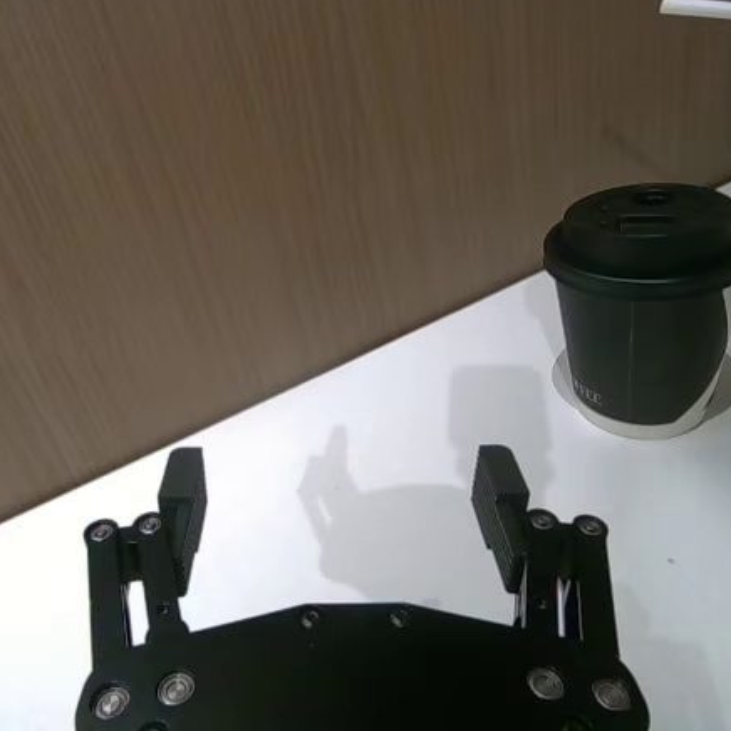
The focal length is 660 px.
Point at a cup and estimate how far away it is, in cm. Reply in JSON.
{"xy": [651, 262], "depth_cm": 27.1}
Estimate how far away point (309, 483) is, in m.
0.345
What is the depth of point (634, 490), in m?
0.296
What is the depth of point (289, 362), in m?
0.425
